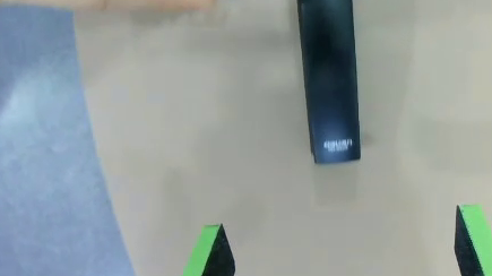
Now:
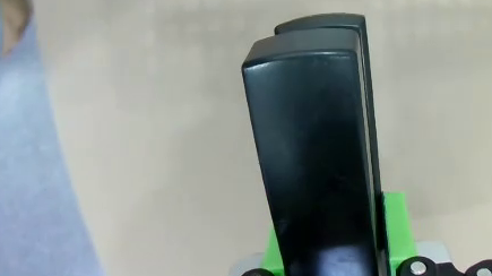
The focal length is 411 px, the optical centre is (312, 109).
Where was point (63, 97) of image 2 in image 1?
[91, 52]
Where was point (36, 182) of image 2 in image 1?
[49, 183]
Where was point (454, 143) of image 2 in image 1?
[418, 83]
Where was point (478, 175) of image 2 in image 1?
[443, 114]
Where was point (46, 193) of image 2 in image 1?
[59, 194]
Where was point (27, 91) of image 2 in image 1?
[41, 94]
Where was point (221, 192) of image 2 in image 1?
[221, 128]
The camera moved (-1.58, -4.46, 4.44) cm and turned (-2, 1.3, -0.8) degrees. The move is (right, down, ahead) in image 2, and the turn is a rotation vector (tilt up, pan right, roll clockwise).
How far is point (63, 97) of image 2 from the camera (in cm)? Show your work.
In image 1: (91, 52)
Lens distortion: too large to triangulate
Depth ≈ 20.9 cm
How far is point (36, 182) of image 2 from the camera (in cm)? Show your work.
In image 1: (49, 183)
Lens distortion: too large to triangulate
Depth ≈ 118.0 cm
